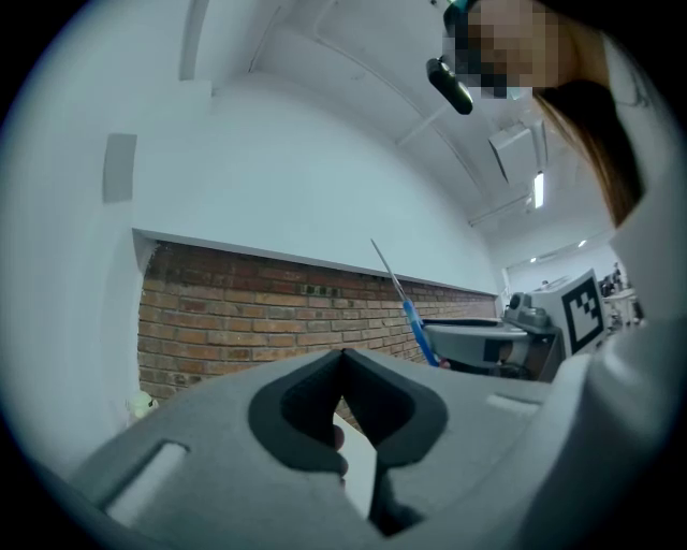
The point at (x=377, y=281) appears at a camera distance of 104 cm.
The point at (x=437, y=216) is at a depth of 164 cm.
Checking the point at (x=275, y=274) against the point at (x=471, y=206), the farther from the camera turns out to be the point at (x=471, y=206).
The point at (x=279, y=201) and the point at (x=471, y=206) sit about 376 cm from each other.
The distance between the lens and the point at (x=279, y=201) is 64 cm.
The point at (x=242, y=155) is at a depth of 58 cm.
